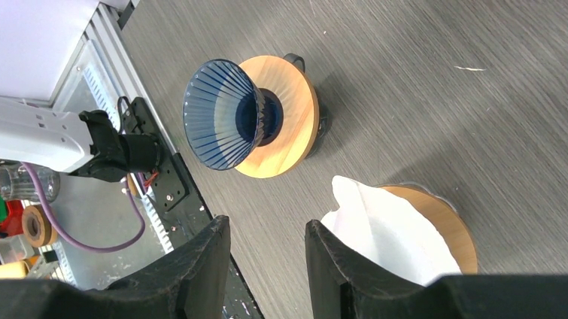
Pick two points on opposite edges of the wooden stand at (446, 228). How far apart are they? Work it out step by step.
True size: about 7.2 cm
Endpoints: (406, 186), (476, 260)
Size in the image = sqrt((476 - 406)^2 + (260 - 186)^2) = 102 px
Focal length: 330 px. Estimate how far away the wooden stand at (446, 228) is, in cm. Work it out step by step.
Depth = focal length * true size / size in the image = 330 * 7.2 / 102 = 23.3 cm
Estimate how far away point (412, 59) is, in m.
0.330
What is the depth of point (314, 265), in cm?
11.2
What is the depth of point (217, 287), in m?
0.110
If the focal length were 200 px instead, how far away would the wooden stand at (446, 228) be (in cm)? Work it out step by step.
Depth = focal length * true size / size in the image = 200 * 7.2 / 102 = 14.1 cm
